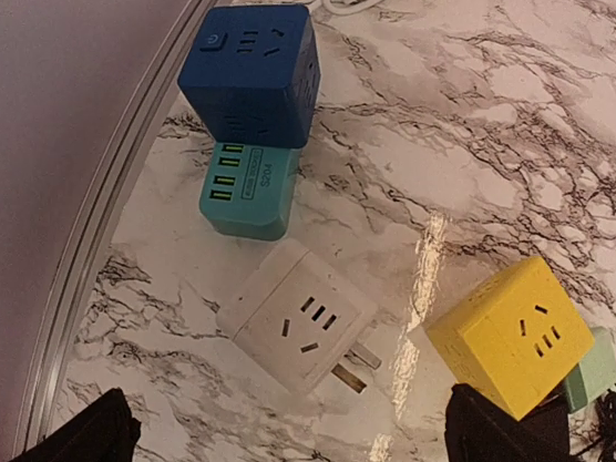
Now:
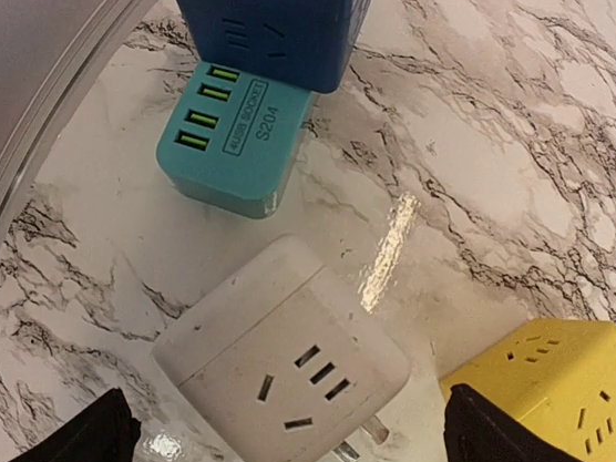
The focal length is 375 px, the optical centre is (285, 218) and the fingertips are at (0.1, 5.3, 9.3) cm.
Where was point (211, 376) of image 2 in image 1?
[252, 325]
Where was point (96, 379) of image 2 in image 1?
[177, 373]
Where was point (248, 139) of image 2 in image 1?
[256, 187]
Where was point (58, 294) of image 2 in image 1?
[141, 317]
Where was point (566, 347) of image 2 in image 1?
[503, 280]
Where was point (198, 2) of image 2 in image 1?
[208, 109]
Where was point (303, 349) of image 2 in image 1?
[304, 300]
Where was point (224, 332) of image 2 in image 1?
[256, 298]
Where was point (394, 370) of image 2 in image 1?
[364, 306]
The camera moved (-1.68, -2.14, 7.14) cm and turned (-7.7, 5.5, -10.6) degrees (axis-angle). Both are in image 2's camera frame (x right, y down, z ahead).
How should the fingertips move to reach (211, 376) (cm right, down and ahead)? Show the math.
Same point in image 1: (252, 325)
Lens distortion: large, but it mostly cancels out here
With the camera's turn undone = (252, 325) rotated by (7.7, -5.5, 10.6) degrees = (202, 263)
Shift in y = 263 - 376 = -113 px
Pixels from centre = 263 - 218 = 45 px
Depth = (focal length · move down - pixels from centre · move ahead) / shift = (375 · (-2.14) - 45 · 7.14) / (-113) = (-802.5 - 321.3) / (-113) = -1123.8 / (-113) = 9.9 cm
Right of the camera ≈ -2.1 cm
Down from the camera ≈ 4.5 cm
From the fingertips = (right, down, depth) - fingertips = (-2.1, 4.5, 9.9) - (0.1, 5.3, 9.3) = (-2.2, -0.8, 0.6) cm
Is that point where the fingertips would close? maybe
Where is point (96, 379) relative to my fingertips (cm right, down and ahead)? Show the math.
Same point in image 1: (177, 373)
Lens distortion: too large to triangulate
Estimated depth ≈ 14.5 cm
Right of the camera ≈ -8.6 cm
Down from the camera ≈ 7.3 cm
From the fingertips = (right, down, depth) - fingertips = (-8.6, 7.3, 14.5) - (0.1, 5.3, 9.3) = (-8.7, 2.0, 5.2) cm
Is that point where the fingertips would close? no
